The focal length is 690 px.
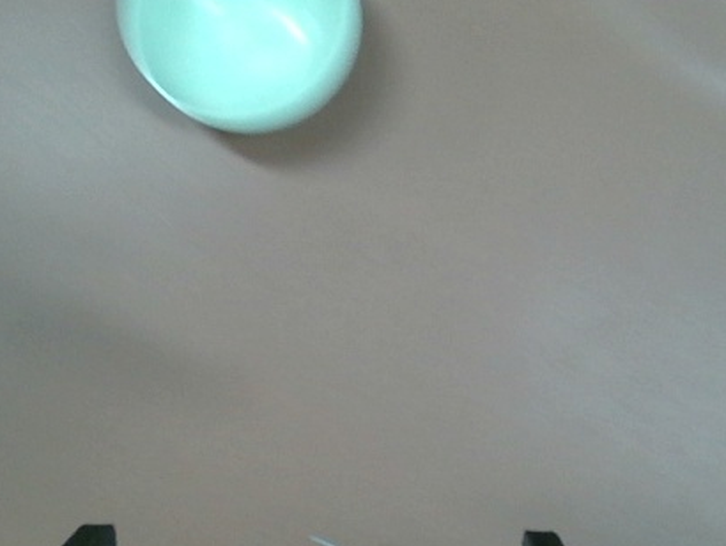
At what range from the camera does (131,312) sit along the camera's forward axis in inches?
17.93

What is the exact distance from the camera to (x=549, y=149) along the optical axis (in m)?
0.463

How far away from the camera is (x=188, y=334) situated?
0.455m

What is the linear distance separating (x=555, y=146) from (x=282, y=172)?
0.183 metres

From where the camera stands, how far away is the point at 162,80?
1.372 feet

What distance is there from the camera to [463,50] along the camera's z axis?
465 millimetres

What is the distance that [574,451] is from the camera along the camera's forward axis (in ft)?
1.491

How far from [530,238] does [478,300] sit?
2.12 inches

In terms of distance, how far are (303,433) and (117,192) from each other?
20.3 centimetres

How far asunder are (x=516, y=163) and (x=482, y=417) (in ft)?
0.560

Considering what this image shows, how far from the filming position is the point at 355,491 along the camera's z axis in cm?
45.1

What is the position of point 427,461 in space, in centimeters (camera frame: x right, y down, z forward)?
(4.3, 12.6, 45.3)

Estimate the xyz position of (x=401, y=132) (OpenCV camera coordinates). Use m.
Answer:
(0.025, -0.093, 0.462)

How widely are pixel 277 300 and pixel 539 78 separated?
0.229m

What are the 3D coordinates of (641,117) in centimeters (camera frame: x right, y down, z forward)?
(18.7, -10.4, 46.5)

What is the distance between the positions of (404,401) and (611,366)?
0.141 m

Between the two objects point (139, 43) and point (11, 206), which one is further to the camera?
point (11, 206)

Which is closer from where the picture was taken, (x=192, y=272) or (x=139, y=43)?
(x=139, y=43)

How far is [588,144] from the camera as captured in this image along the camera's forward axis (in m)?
0.464

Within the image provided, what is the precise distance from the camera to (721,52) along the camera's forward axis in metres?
0.467
